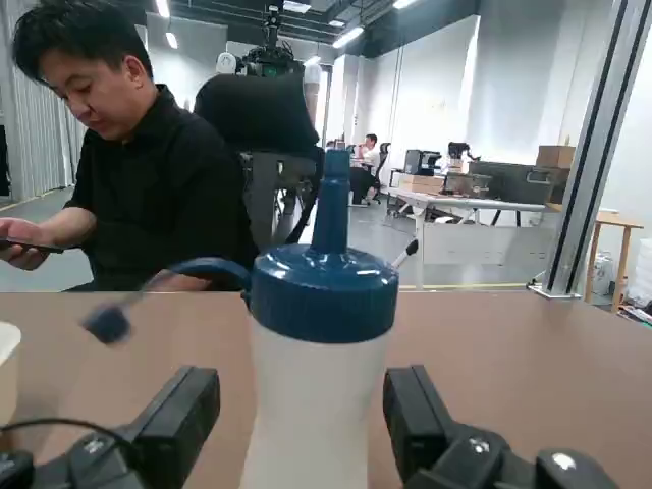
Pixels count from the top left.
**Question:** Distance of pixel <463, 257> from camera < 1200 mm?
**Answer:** No.

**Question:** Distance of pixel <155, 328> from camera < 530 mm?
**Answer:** Yes.

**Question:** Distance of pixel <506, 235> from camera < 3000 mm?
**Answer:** Yes.

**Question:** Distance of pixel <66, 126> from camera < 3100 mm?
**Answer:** No.

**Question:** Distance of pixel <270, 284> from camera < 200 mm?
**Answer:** Yes.

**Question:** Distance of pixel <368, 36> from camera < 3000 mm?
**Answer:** No.

